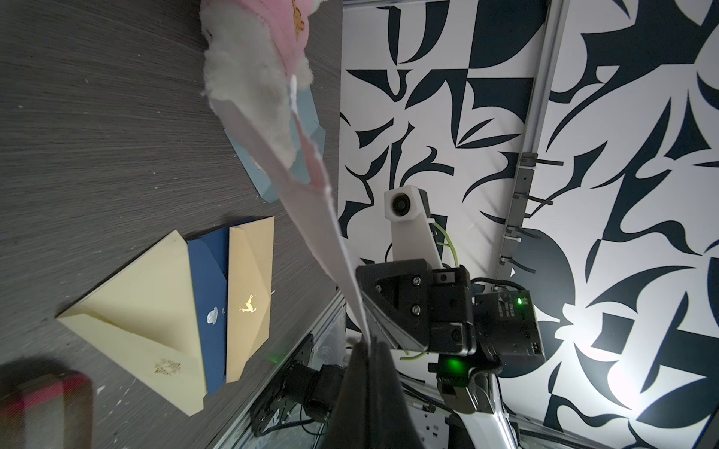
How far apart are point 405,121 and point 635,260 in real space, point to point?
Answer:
59.4 cm.
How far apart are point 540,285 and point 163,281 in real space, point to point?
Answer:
74.9 cm.
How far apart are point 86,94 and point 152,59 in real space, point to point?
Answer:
6.5 cm.
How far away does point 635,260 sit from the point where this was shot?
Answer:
55.1 cm.
